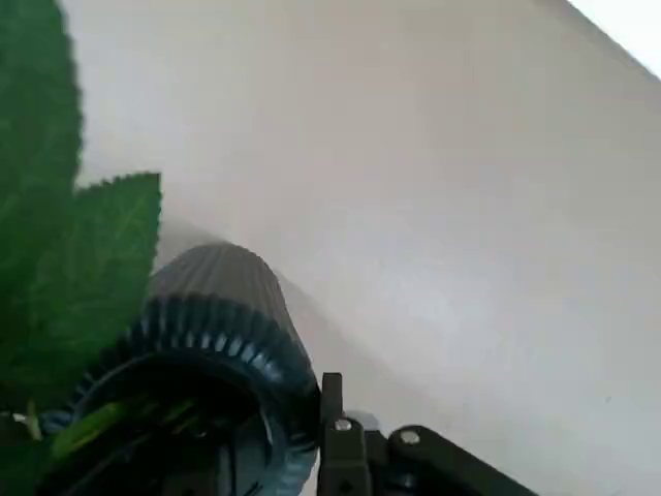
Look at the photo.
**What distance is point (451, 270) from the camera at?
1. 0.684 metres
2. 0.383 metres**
2. 0.383 metres

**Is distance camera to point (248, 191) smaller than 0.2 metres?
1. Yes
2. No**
2. No

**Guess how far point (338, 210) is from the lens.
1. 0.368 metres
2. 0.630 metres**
1. 0.368 metres

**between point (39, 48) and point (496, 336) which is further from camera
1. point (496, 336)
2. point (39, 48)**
1. point (496, 336)

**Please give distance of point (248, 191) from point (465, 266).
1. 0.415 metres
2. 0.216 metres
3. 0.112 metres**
2. 0.216 metres

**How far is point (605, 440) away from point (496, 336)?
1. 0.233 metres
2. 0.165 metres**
2. 0.165 metres

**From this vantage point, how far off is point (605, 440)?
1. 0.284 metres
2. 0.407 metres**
2. 0.407 metres

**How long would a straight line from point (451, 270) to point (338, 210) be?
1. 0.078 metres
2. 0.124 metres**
2. 0.124 metres

